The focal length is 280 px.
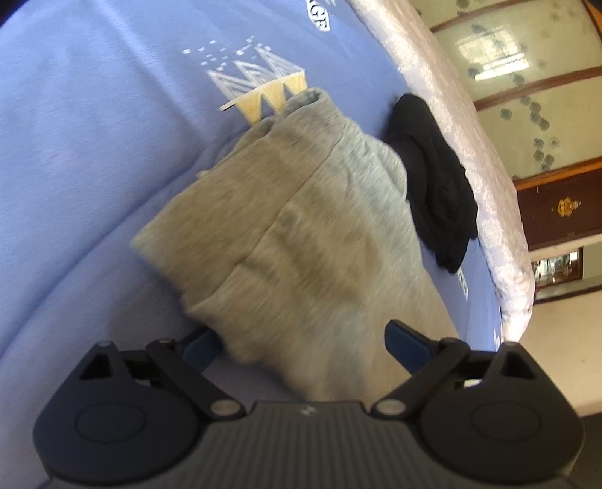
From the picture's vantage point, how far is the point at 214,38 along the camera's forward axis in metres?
0.17

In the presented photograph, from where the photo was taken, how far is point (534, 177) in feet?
5.18

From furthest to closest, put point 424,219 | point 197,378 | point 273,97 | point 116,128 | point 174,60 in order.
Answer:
point 424,219 → point 273,97 → point 174,60 → point 116,128 → point 197,378

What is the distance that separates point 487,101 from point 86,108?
2239 mm

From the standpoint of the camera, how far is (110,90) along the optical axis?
10.9 centimetres

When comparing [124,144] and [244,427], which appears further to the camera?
[124,144]

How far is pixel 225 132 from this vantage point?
0.564 feet

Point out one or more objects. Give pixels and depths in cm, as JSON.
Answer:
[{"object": "white quilt", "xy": [470, 150], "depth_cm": 64.1}, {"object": "blue sheet", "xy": [83, 157], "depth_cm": 10.0}]

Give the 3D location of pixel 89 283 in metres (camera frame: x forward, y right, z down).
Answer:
(0.100, -0.098, 0.010)

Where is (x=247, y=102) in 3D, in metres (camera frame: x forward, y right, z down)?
(0.188, -0.045, -0.121)

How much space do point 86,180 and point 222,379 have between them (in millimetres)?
124

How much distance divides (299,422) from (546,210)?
2854mm

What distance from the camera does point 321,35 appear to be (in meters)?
0.31

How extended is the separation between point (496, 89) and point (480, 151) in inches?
50.72

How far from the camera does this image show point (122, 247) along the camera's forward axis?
11.5 centimetres

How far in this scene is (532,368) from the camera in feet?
0.20

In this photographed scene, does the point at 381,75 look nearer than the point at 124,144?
No

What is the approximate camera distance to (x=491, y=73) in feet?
4.34
